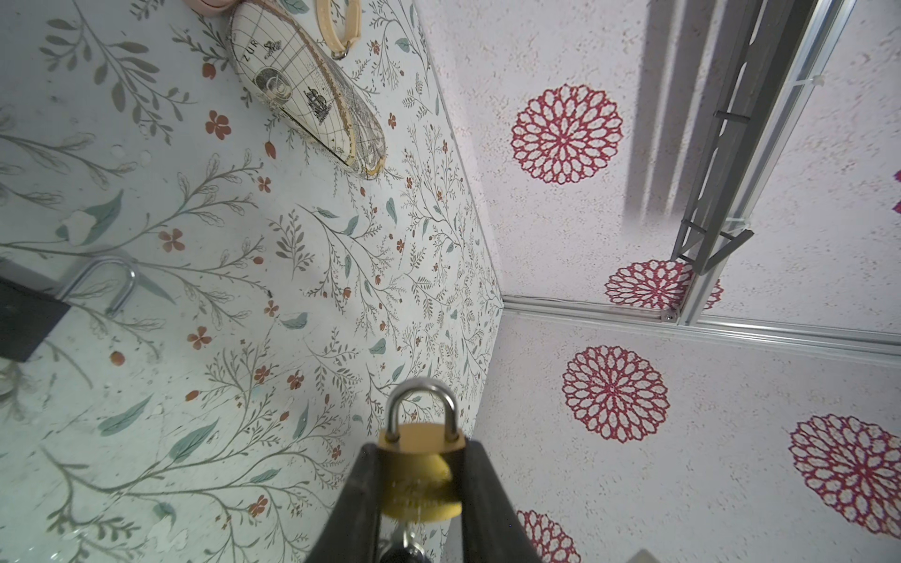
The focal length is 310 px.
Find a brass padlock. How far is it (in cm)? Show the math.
Location: (420, 448)
Endpoints: (380, 450), (462, 450)
Span in the image = 462 - 380 = 82 px
True span ≈ 2.2 cm
Depth = focal length · true span / span in the image = 310 · 2.2 / 82 = 8.3 cm
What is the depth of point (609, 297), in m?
0.776
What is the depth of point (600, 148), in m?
0.521
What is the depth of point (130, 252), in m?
0.180
